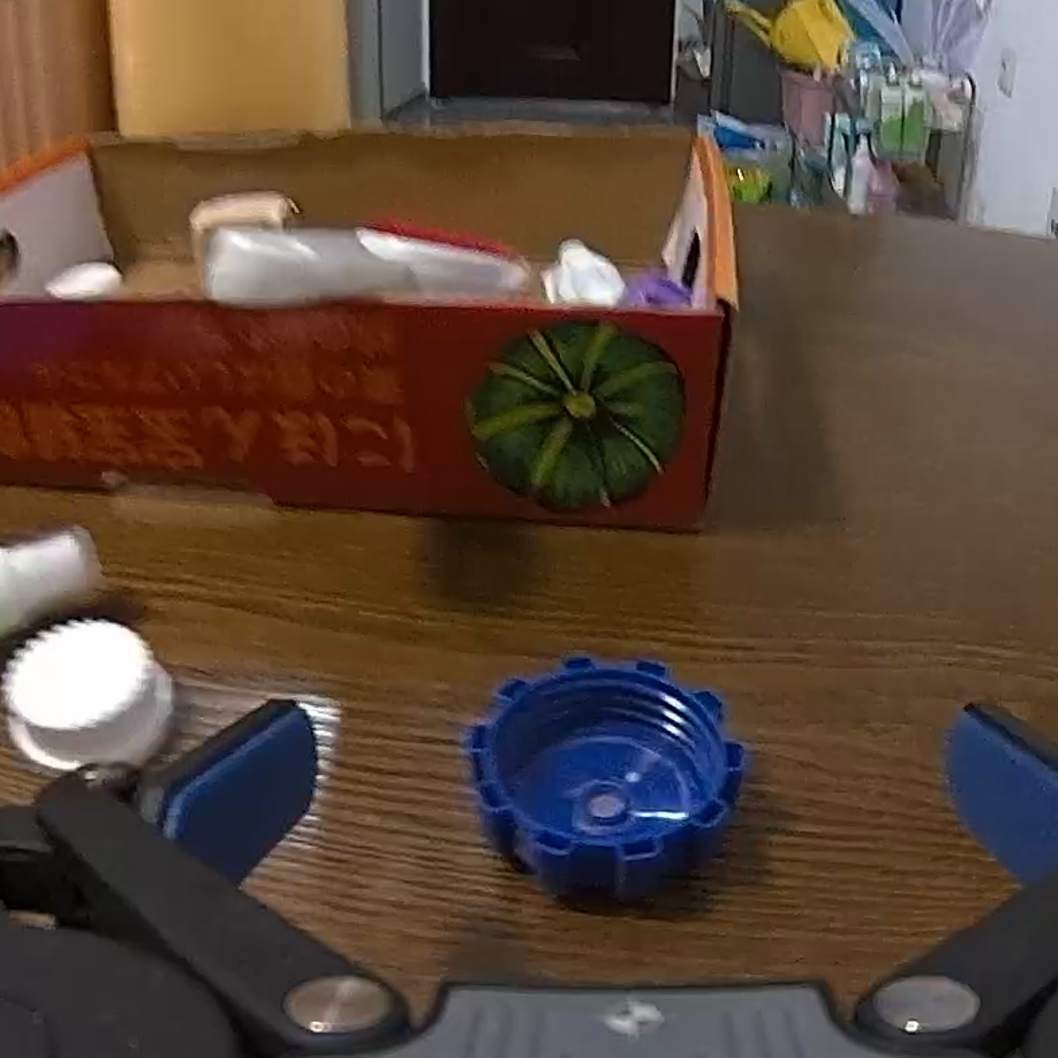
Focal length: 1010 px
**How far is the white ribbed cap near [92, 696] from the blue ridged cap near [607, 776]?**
11.6 cm

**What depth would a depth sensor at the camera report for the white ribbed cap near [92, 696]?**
19.5 cm

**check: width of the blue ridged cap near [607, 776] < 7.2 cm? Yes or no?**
yes

